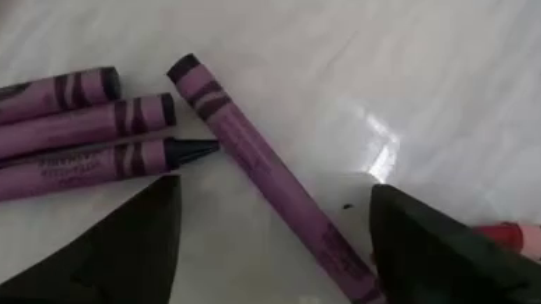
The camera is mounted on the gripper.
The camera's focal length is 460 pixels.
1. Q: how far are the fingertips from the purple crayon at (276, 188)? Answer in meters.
The gap is 0.005 m.
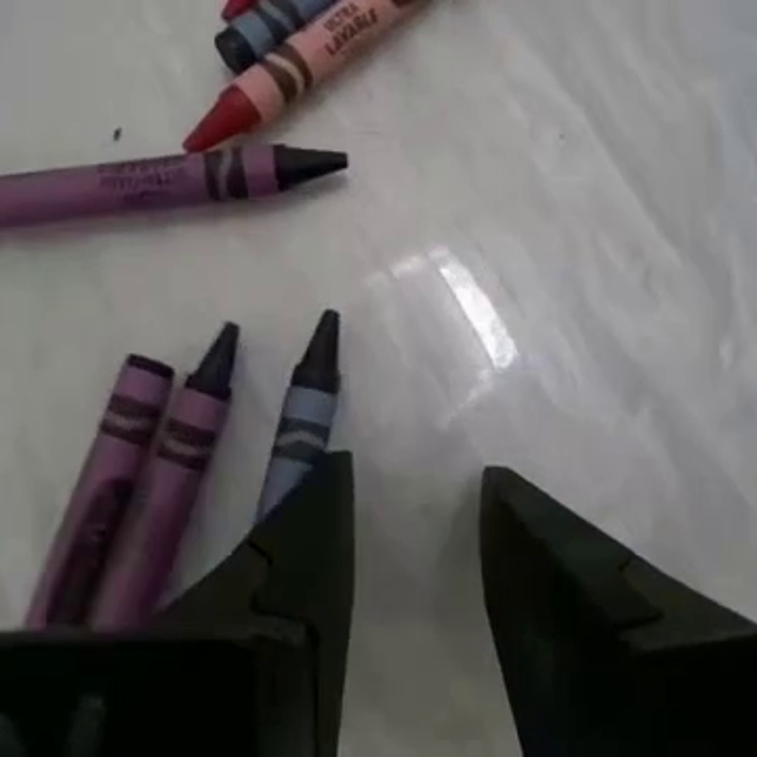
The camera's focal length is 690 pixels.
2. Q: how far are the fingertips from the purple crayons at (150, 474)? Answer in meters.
The gap is 0.042 m.
